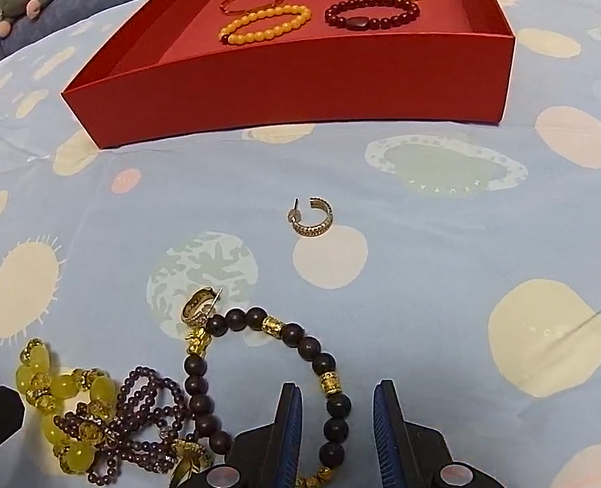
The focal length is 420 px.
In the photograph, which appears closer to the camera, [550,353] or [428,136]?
[550,353]

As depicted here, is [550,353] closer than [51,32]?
Yes

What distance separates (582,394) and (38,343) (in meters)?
0.221

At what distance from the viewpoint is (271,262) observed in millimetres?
168

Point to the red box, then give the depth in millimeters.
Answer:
(293, 84), 191 millimeters

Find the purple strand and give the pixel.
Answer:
[143,415]

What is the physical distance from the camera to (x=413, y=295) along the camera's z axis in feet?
0.479

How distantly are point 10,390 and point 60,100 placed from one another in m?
0.285

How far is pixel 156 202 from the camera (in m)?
0.204

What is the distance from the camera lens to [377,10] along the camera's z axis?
284 millimetres

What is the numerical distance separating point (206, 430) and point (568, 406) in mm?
123

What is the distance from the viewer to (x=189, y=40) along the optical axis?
0.313 metres

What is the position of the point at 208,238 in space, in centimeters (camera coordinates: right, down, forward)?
(-4.0, -0.3, 18.2)

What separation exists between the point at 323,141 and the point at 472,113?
0.243 feet

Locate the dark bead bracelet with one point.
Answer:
[266,374]

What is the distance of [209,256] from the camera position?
0.177 meters

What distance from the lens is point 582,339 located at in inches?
4.75

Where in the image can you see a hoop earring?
(200,305)

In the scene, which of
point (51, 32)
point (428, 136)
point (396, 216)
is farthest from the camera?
point (51, 32)

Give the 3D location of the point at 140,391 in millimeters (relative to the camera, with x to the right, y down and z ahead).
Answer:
(-62, 54, 145)

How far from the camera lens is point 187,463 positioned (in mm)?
124
